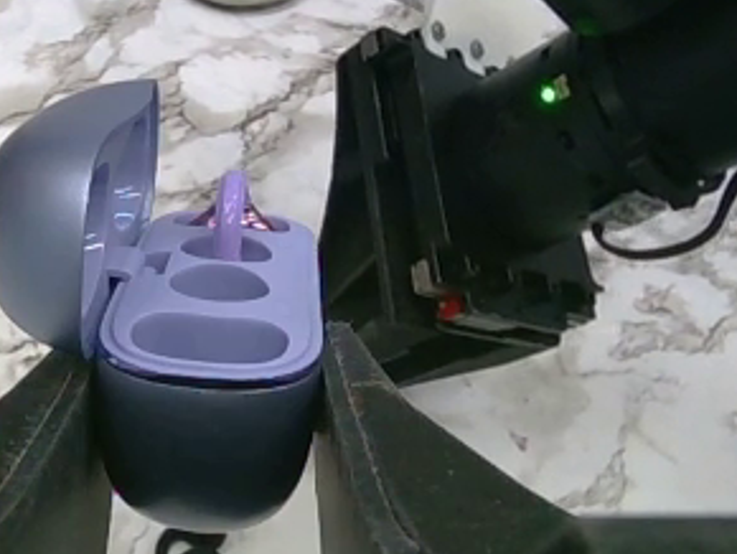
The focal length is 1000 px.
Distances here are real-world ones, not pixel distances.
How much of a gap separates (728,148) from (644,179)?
0.02 m

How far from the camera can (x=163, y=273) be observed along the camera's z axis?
5.18 inches

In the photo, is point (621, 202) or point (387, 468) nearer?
point (387, 468)

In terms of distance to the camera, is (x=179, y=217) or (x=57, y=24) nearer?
(x=179, y=217)

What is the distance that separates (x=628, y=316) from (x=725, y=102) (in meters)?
0.24

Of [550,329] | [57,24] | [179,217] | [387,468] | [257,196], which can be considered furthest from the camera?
[57,24]

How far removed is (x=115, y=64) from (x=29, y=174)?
15.07 inches

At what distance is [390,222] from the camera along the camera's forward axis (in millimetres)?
311

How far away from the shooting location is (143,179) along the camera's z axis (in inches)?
5.78

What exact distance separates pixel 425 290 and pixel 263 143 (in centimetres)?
19.9

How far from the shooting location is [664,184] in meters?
0.28

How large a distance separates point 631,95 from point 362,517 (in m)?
0.21

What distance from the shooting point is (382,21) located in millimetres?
592

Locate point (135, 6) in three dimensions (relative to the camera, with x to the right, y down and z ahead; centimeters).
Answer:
(-12.3, -14.3, 51.0)

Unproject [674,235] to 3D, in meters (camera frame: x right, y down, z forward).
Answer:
(0.160, -0.023, 0.546)

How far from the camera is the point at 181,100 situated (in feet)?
1.54

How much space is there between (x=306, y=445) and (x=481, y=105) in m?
0.20

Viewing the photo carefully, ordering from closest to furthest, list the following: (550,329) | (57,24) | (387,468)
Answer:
(387,468) < (550,329) < (57,24)

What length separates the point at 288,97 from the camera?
505 mm

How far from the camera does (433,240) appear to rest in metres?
0.30

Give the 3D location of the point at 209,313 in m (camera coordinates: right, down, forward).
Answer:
(-0.020, 0.004, 0.121)

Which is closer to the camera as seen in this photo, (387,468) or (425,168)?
(387,468)

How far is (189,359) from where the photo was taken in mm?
118
